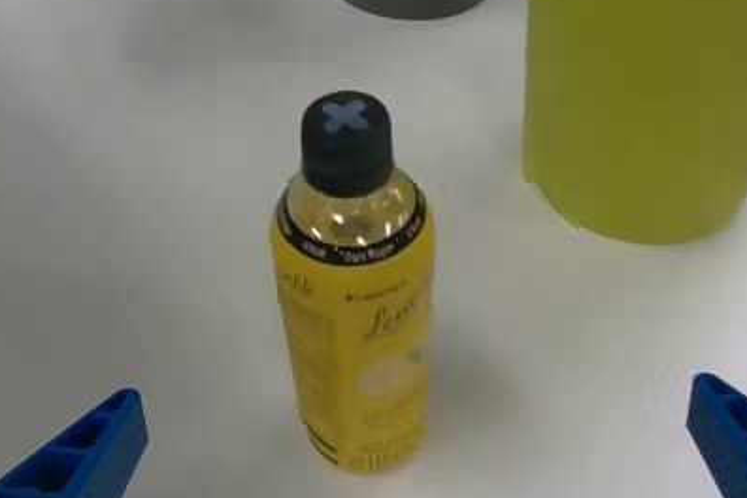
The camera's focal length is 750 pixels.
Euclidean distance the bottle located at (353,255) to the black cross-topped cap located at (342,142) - 0.042 meters
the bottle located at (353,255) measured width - 0.058 meters
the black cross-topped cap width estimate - 0.029 meters
